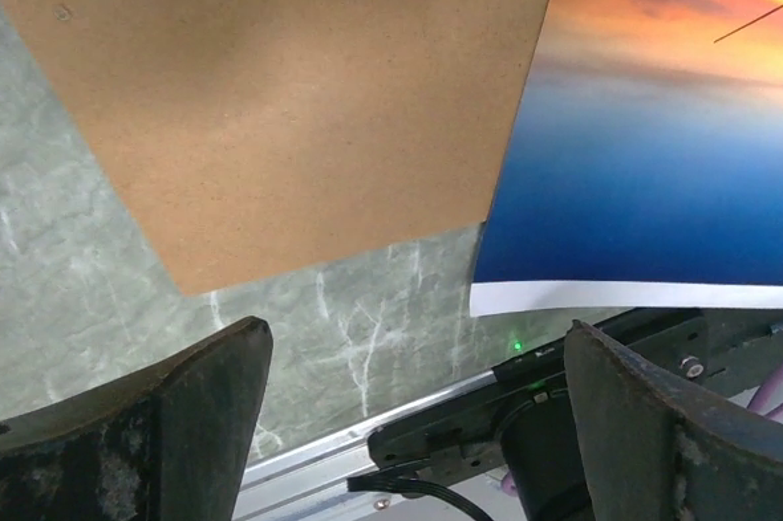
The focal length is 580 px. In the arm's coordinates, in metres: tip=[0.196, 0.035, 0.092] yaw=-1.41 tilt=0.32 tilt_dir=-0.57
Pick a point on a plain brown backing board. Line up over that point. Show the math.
Plain brown backing board: pixel (288, 77)
Where the gripper would land: (374, 176)
Offset right in the picture ~ -0.026 m
Offset up in the picture ~ 0.040 m
Picture right, in the arm's axes = (cos(yaw), sin(yaw)) = (cos(-1.41), sin(-1.41)) = (0.160, -0.987)
Picture up, in the arm's axes = (-sin(yaw), cos(yaw)) = (0.987, 0.160)
Move = offset right * picture right + offset up * picture up = -0.026 * (0.160, -0.987) + 0.040 * (0.987, 0.160) = (0.035, 0.032) m
Target = tip + move = (0.196, 0.035) + (0.035, 0.032) = (0.231, 0.067) m
Distance to move = sqrt(0.035**2 + 0.032**2) = 0.047 m
Already lined up (within 0.02 m)? 0.047 >= 0.02, so no
